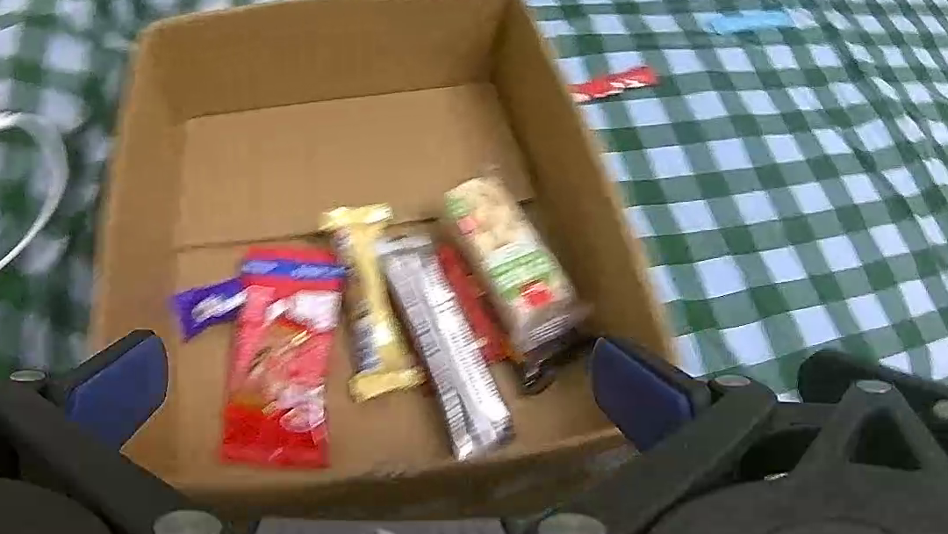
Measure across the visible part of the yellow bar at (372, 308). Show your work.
True span ≈ 11.9 cm
Edge pixels: (354, 207), (388, 394)
Apparent span = sqrt((388 - 354)^2 + (394 - 207)^2) = 190 px
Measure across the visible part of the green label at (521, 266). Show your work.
True span ≈ 3.8 cm
Edge pixels: (490, 281), (546, 254)
Apparent span = sqrt((546 - 490)^2 + (281 - 254)^2) = 62 px
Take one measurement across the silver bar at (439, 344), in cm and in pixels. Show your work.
True span ≈ 3.4 cm
Edge pixels: (418, 353), (473, 331)
Apparent span = sqrt((473 - 418)^2 + (353 - 331)^2) = 59 px
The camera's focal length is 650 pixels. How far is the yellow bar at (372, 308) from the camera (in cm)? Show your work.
Distance = focal length * true span / apparent span = 650 * 11.9 / 190 = 40.7 cm
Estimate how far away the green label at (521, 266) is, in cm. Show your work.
Distance = focal length * true span / apparent span = 650 * 3.8 / 62 = 39.8 cm
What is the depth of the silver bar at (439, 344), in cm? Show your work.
Distance = focal length * true span / apparent span = 650 * 3.4 / 59 = 37.5 cm
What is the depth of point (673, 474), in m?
0.068
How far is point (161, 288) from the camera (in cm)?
40.8
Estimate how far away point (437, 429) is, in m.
0.361
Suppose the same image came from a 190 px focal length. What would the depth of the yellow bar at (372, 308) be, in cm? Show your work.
Distance = focal length * true span / apparent span = 190 * 11.9 / 190 = 11.9 cm
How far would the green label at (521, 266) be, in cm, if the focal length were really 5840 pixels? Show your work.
Distance = focal length * true span / apparent span = 5840 * 3.8 / 62 = 357.9 cm
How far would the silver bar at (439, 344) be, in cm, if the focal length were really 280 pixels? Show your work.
Distance = focal length * true span / apparent span = 280 * 3.4 / 59 = 16.1 cm
